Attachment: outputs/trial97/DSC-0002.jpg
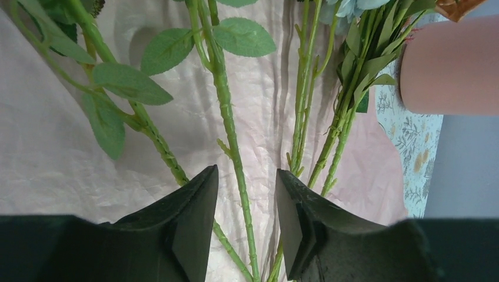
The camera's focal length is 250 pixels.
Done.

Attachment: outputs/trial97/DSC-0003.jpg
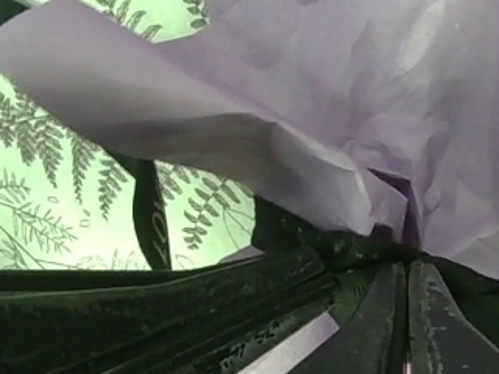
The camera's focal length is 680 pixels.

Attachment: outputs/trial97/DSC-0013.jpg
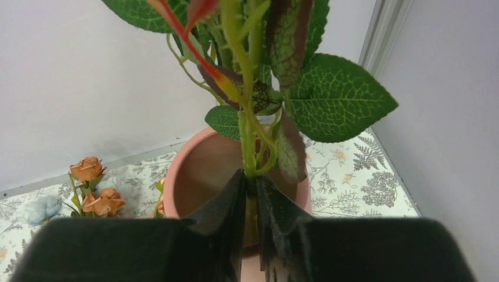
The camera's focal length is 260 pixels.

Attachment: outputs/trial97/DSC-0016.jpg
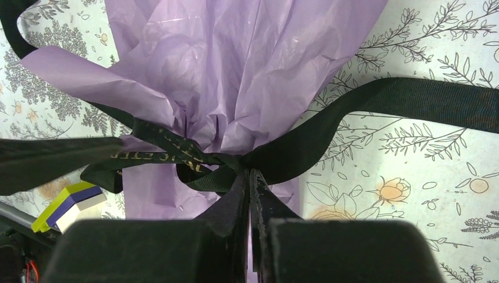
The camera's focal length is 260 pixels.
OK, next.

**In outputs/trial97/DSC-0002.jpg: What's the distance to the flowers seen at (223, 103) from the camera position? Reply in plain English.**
The flowers seen at (223, 103) sit about 0.160 m away.

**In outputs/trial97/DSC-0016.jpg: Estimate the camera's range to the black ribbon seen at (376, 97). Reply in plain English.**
Approximately 0.166 m.

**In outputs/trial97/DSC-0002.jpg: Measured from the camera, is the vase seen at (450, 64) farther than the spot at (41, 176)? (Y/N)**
Y

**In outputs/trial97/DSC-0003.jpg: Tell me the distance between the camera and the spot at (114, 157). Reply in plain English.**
Approximately 0.266 m.

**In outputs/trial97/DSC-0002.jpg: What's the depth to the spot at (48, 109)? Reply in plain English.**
I'd say 0.106 m.

